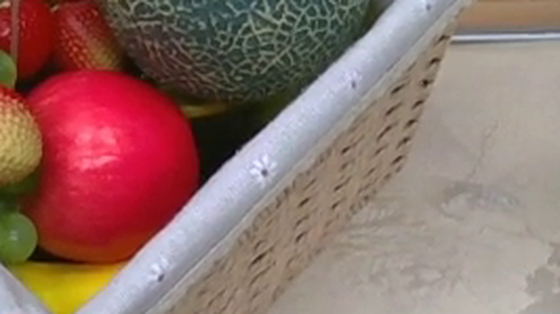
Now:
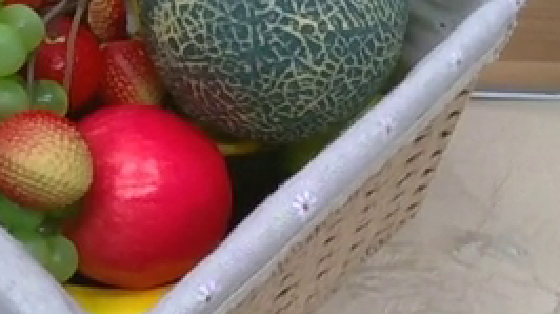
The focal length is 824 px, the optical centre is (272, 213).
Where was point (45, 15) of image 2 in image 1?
out of view
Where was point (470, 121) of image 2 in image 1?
[453, 67]
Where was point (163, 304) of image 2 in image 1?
[112, 286]
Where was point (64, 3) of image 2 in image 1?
out of view
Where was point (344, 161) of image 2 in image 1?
[305, 121]
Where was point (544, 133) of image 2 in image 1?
[534, 76]
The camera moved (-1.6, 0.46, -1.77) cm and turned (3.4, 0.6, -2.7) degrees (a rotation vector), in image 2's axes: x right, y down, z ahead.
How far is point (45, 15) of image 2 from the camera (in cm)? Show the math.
Match in image 1: out of view, so can't triangulate
Estimated depth ≈ 32.4 cm
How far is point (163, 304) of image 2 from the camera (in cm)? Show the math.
Match in image 1: (112, 286)
Lens distortion: small
Without the rotation = (112, 286) rotated by (-3.4, -0.6, 2.7) degrees = (97, 328)
Shift in x = 97 - 163 = -66 px
Pixels from centre = 97 - 272 = -175 px
Depth = (focal length × move right - pixels from centre × move ahead) / shift = (824 × (-1.6) - (-175) × (-1.77)) / (-66) = (-1318.4 - 309.75) / (-66) = -1628.15 / (-66) = 24.7 cm
